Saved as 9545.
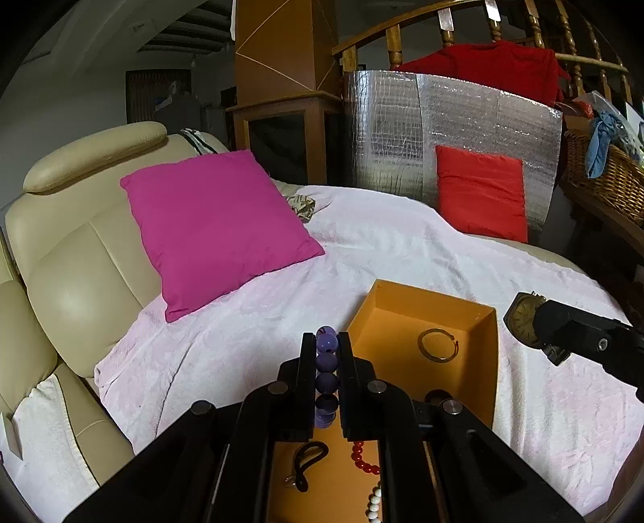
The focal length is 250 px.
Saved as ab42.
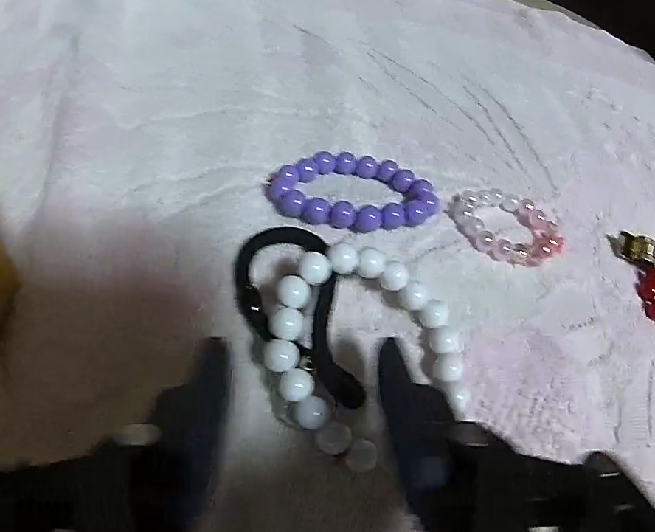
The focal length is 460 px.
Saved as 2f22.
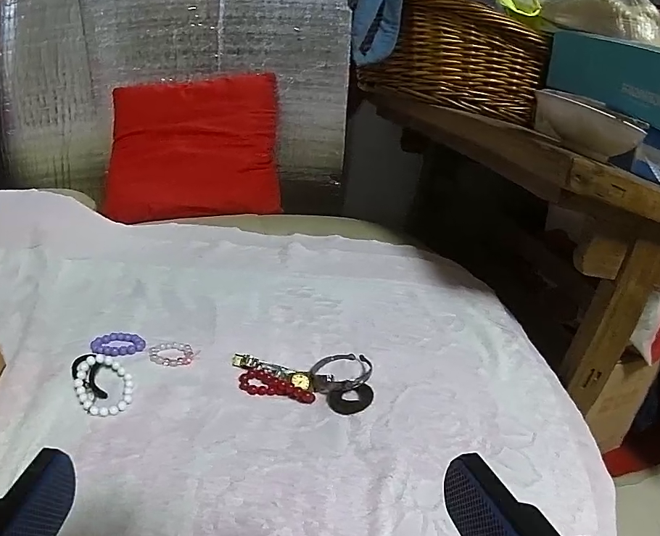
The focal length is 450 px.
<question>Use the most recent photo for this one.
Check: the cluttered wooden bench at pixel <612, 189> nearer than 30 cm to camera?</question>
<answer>no</answer>
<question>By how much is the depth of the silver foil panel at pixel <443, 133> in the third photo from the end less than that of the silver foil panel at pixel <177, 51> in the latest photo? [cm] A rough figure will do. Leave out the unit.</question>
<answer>17</answer>
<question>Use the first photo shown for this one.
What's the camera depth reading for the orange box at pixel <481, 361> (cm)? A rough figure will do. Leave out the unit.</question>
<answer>28</answer>
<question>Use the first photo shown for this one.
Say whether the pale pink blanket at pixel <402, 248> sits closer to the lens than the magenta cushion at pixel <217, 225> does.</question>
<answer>no</answer>
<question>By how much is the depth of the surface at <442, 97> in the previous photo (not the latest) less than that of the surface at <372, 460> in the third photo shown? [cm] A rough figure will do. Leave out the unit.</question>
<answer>12</answer>
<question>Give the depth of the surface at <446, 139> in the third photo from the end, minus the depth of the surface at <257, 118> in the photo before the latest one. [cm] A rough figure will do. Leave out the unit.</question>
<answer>64</answer>
